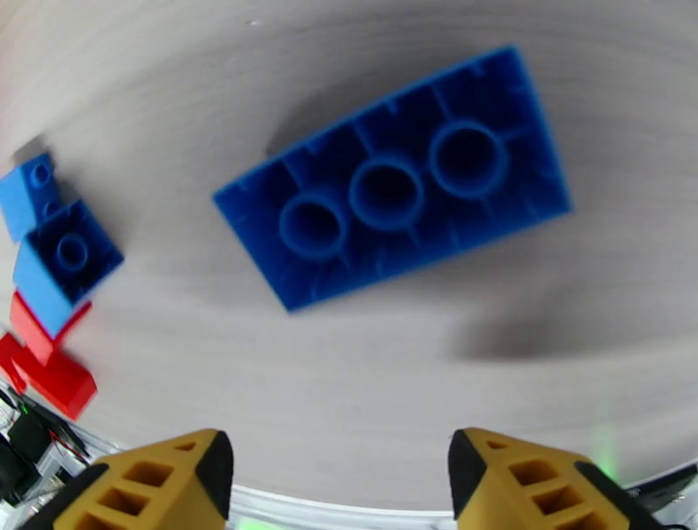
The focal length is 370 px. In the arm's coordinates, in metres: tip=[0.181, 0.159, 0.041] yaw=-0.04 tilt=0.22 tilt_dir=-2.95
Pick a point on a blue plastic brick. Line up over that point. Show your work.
Blue plastic brick: at (392, 180)
Spot straight below the gripper: (374, 369)
Error right in the picture ≈ 0.004 m
Error up in the picture ≈ 0.068 m
Picture right, in the arm's axes = (cos(yaw), sin(yaw)) = (cos(-0.04), sin(-0.04)) = (0.999, -0.040)
Picture up, in the arm's axes = (-sin(yaw), cos(yaw)) = (0.040, 0.999)
Move = error right × picture right + error up × picture up = 0.004 × (0.999, -0.040) + 0.068 × (0.040, 0.999) = (0.007, 0.068) m
Target = tip + move = (0.181, 0.159) + (0.007, 0.068) = (0.188, 0.227) m
Length of the move = √(0.007² + 0.068²) = 0.068 m
Already lined up (within 0.02 m)? 0.068 ≥ 0.02, so no
